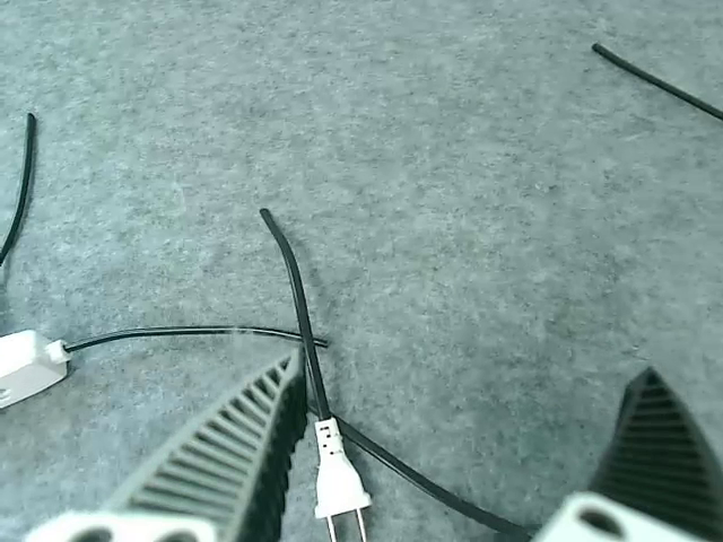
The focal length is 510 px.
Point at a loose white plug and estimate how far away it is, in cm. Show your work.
Location: (340, 482)
Opposite edges: (316, 479), (360, 479)
Size in pixels = 360 - 316 = 44 px
Physical size ≈ 1.9 cm
Depth = focal length * physical size / size in pixels = 510 * 1.9 / 44 = 22.0 cm
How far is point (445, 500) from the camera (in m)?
0.215
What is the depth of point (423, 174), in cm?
28.4
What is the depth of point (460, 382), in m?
0.239
